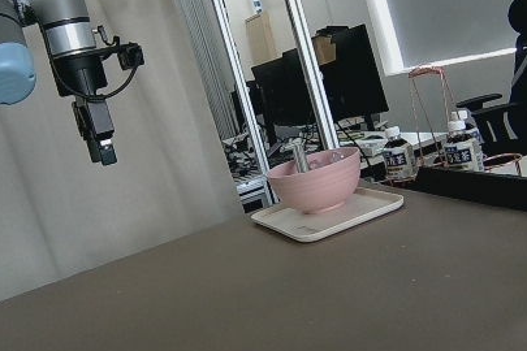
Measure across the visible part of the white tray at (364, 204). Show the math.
Physical size: about 25.4 cm
Edges: (269, 228), (402, 200)
Size in the image = sqrt((402 - 269)^2 + (228 - 200)^2) = 136 px
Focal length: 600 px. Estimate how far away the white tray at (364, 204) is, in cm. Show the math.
Depth = focal length * physical size / size in the image = 600 * 25.4 / 136 = 112.1 cm
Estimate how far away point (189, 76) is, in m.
1.95
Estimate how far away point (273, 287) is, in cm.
86.4
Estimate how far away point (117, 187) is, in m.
1.88
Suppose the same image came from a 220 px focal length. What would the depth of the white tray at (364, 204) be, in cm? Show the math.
Depth = focal length * physical size / size in the image = 220 * 25.4 / 136 = 41.1 cm
